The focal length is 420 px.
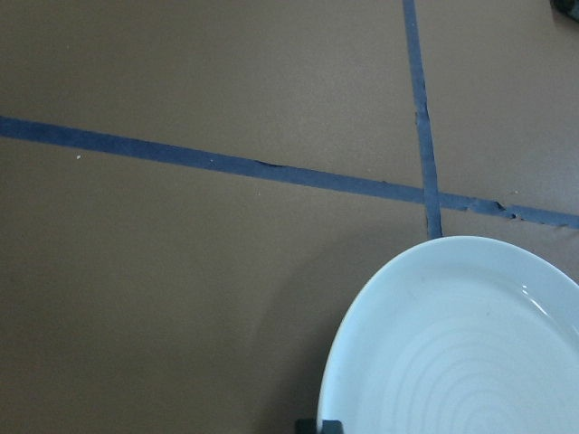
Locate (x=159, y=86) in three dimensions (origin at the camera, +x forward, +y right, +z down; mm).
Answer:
(215, -67, -68)

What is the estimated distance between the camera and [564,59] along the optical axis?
0.329m

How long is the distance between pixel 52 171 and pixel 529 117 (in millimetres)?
297

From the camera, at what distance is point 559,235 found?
0.869ft

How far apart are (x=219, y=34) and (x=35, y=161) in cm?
11.9

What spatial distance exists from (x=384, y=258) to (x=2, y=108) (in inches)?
7.68

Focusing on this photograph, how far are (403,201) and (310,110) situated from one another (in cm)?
7.3

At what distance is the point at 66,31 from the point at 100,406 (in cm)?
17.8

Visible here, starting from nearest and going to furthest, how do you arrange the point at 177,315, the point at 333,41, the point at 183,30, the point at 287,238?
the point at 177,315
the point at 287,238
the point at 183,30
the point at 333,41

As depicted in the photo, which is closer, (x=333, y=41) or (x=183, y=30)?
(x=183, y=30)

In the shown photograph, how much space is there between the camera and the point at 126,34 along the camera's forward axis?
0.720 ft

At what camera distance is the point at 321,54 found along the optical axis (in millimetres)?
255

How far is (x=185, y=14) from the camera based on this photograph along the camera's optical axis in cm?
23.5

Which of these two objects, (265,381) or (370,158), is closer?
(265,381)

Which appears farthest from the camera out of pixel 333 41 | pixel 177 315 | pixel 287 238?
pixel 333 41

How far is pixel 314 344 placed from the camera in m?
0.195

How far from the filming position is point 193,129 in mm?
213

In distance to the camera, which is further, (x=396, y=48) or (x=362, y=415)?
(x=396, y=48)

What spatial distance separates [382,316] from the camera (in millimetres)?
195

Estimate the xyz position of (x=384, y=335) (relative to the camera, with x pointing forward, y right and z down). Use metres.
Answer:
(0.194, 0.043, 0.054)

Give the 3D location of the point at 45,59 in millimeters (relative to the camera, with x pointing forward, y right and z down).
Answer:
(202, -118, -77)

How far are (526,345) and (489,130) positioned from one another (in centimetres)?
13.7

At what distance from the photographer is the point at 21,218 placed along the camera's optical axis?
0.175 metres
